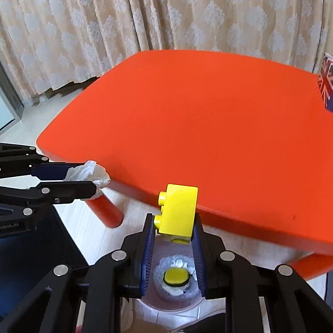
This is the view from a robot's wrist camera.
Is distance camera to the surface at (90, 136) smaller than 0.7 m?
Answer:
yes
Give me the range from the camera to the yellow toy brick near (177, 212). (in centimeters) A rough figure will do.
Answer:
around 11 cm
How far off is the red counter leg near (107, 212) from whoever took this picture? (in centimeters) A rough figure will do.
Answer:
around 66 cm
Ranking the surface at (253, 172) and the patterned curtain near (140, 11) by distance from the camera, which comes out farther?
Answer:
the patterned curtain near (140, 11)
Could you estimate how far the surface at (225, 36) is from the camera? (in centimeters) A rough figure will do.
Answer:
around 100 cm
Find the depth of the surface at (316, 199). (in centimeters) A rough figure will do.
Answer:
around 20 cm
